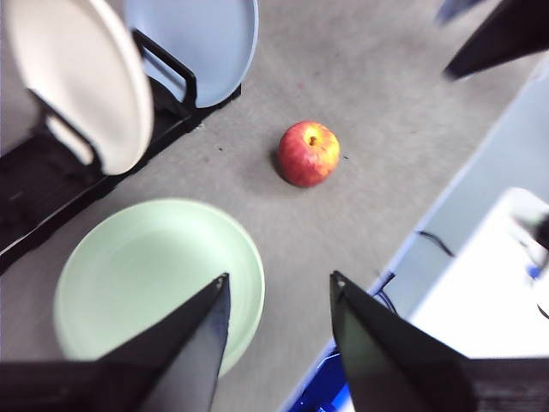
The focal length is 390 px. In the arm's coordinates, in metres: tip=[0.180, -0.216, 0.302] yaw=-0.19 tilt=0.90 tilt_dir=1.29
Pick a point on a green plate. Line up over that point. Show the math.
Green plate: pixel (159, 251)
Where the gripper would land: (250, 385)
Error right in the image ≈ -0.104 m
Error up in the image ≈ 0.131 m
Image right, in the arm's axes = (cos(yaw), sin(yaw)) = (cos(-0.19), sin(-0.19)) = (0.982, -0.189)
Image up, in the arm's axes = (-sin(yaw), cos(yaw)) = (0.189, 0.982)
Move = error right × image right + error up × image up = -0.104 × (0.982, -0.189) + 0.131 × (0.189, 0.982) = (-0.077, 0.148) m
New position = tip + move = (0.180, -0.216) + (-0.077, 0.148) = (0.103, -0.068) m
Length of the move = √((-0.077)² + 0.148²) = 0.167 m
Already lined up (within 0.02 m)? 0.167 ≥ 0.02, so no
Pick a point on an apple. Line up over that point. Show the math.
Apple: pixel (307, 148)
Where the gripper would land: (250, 385)
Error right in the image ≈ 0.054 m
Error up in the image ≈ 0.236 m
Image right, in the arm's axes = (cos(yaw), sin(yaw)) = (cos(-0.19), sin(-0.19)) = (0.982, -0.189)
Image up, in the arm's axes = (-sin(yaw), cos(yaw)) = (0.189, 0.982)
Move = error right × image right + error up × image up = 0.054 × (0.982, -0.189) + 0.236 × (0.189, 0.982) = (0.098, 0.222) m
New position = tip + move = (0.180, -0.216) + (0.098, 0.222) = (0.278, 0.006) m
Length of the move = √(0.098² + 0.222²) = 0.243 m
Already lined up (within 0.02 m)? 0.243 ≥ 0.02, so no
